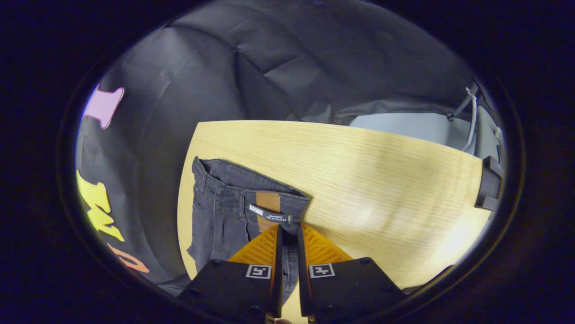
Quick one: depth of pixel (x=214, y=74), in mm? about 416 millimeters
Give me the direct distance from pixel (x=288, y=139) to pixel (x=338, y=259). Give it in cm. about 15.5 centimeters
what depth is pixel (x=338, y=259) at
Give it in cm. about 7.4 centimeters
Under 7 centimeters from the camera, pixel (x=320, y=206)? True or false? false
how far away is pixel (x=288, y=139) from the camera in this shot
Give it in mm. about 179 millimeters
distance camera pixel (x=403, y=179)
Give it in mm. about 100 millimeters
